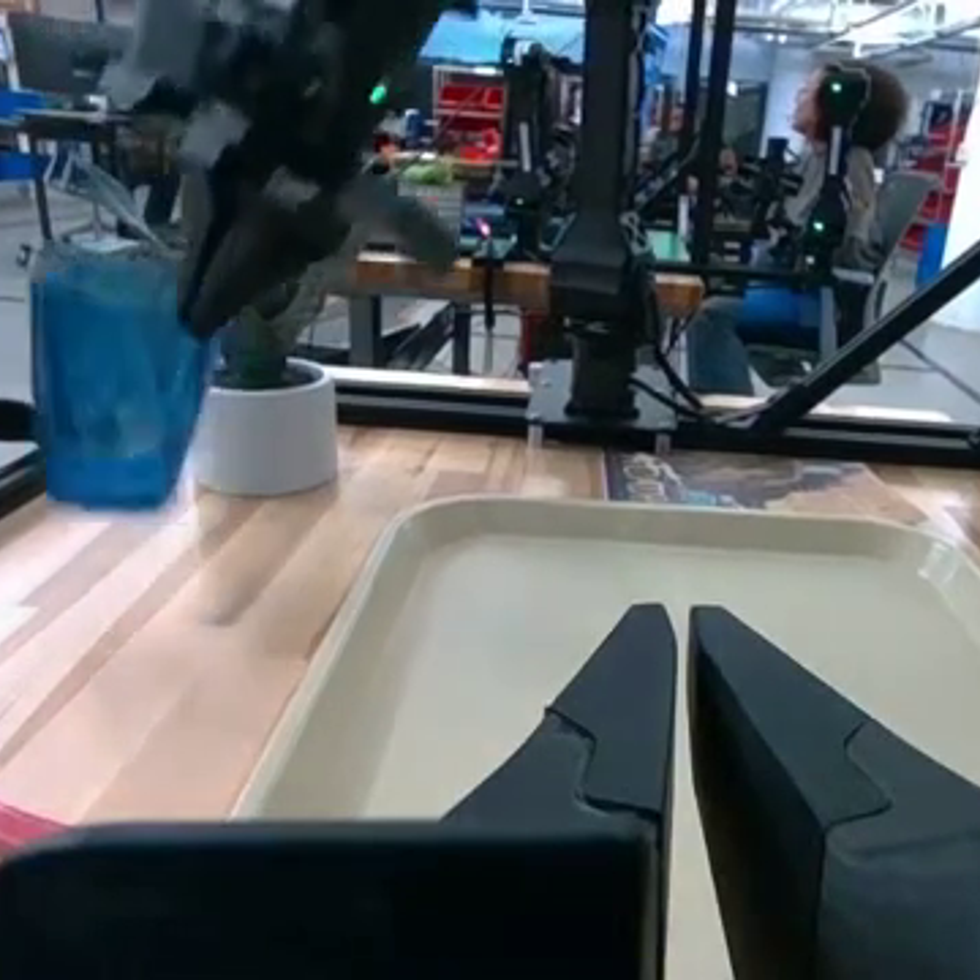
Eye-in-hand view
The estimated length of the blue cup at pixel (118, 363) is 13.4 centimetres.
